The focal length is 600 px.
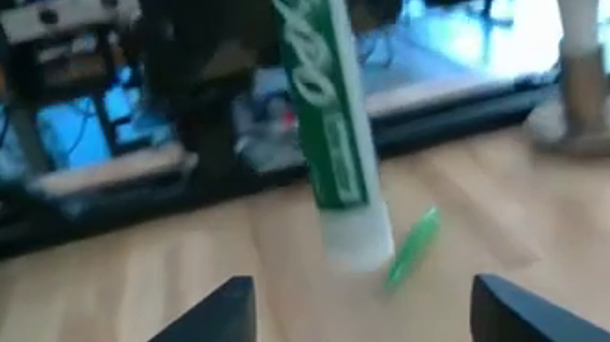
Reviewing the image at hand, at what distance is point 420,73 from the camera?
3325 millimetres

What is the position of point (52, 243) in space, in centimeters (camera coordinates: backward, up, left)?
(-50.9, -6.1, 21.2)

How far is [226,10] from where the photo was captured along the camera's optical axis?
0.620 ft

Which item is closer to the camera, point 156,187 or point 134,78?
point 134,78

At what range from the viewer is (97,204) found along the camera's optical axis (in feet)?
1.683

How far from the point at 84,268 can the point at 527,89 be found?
0.437 m

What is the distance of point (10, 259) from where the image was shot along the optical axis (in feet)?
1.655

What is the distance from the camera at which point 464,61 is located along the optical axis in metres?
3.352

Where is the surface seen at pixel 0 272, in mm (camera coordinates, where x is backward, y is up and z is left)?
(-487, -82, 246)

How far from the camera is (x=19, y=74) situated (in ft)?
0.651

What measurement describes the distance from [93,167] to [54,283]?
214 millimetres

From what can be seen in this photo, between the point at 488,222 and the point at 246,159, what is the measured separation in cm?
23.0

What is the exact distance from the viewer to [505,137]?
0.544 metres

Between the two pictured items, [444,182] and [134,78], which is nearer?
[134,78]

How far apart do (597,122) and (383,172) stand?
17.8 centimetres

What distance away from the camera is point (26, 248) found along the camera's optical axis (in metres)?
0.505

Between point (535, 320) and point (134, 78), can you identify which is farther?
point (134, 78)

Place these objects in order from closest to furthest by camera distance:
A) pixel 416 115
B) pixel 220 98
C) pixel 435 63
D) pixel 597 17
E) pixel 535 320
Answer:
pixel 535 320 → pixel 597 17 → pixel 220 98 → pixel 416 115 → pixel 435 63

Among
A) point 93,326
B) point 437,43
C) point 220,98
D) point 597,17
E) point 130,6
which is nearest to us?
point 130,6

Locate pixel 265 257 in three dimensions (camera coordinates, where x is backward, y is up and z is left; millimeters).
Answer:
(-434, -63, 29)

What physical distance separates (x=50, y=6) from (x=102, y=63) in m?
0.023

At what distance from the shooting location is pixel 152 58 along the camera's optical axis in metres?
0.197

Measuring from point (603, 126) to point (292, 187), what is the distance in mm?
259
